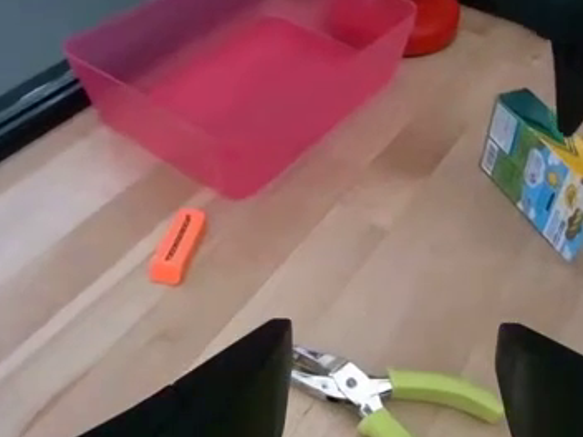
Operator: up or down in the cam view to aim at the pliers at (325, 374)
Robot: In this camera frame, the fingers aim at the pliers at (325, 374) once they move down.
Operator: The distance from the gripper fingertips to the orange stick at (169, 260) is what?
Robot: Distance from the fingertips to the orange stick at (169, 260): 280 millimetres.
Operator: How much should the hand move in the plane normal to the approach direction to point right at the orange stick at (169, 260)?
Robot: Aligning the claw with the orange stick at (169, 260) in the gripper's frame takes 127 millimetres to the left and 74 millimetres down.
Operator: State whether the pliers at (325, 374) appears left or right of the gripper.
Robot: To center on the pliers at (325, 374), the arm must translate left.
